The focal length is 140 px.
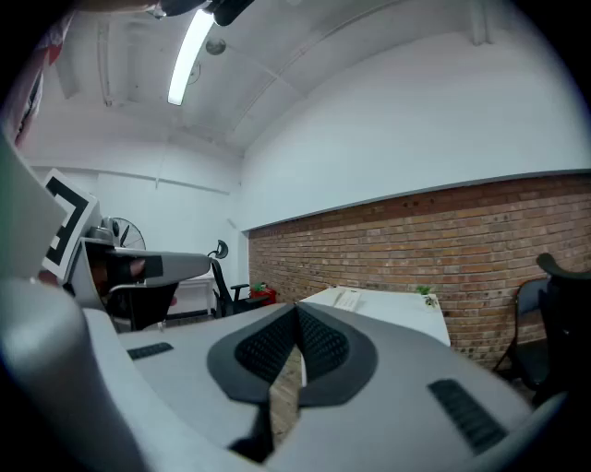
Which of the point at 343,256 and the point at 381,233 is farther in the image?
the point at 343,256

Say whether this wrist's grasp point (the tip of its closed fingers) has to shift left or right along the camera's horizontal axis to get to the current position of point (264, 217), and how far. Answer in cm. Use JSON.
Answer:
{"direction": "left", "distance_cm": 39.5}

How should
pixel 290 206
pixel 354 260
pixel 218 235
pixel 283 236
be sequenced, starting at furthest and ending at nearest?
pixel 218 235
pixel 283 236
pixel 290 206
pixel 354 260

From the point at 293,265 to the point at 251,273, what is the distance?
1.038 m

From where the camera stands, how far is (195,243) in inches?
74.32

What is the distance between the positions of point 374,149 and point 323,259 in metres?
1.015

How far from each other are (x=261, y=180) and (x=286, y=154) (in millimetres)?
559

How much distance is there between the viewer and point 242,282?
7.411 ft

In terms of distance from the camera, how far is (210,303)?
1.857 meters

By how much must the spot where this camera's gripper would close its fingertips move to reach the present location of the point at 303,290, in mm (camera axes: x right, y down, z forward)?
(96, 555, 1327)

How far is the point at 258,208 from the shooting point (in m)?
1.939

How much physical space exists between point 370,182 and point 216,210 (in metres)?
2.276

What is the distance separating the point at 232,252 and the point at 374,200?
221.9 centimetres

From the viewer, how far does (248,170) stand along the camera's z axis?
7.613 ft

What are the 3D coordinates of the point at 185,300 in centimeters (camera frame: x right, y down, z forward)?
(-161.3, 96.8, 162.7)

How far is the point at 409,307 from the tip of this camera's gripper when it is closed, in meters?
0.834

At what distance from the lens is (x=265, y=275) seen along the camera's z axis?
196.0 cm

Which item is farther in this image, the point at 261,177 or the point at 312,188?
the point at 261,177

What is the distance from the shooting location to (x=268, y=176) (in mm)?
1824

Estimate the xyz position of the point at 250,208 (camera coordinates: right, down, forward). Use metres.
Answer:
(-0.694, -0.401, 2.113)

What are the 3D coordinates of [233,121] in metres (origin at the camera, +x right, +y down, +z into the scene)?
(-1.018, -1.869, 1.817)

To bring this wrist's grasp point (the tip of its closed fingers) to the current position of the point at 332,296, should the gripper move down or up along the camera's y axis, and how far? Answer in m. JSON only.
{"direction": "down", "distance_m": 0.304}

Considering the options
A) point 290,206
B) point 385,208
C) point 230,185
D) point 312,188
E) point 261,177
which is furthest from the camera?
point 230,185

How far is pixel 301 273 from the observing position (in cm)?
147.0

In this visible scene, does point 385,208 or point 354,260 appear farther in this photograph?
point 354,260

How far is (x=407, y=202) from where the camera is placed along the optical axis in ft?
2.662

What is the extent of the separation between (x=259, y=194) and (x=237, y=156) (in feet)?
4.376
